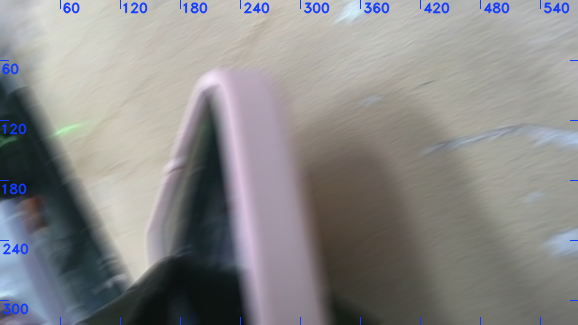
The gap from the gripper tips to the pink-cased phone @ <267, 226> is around 8 cm.
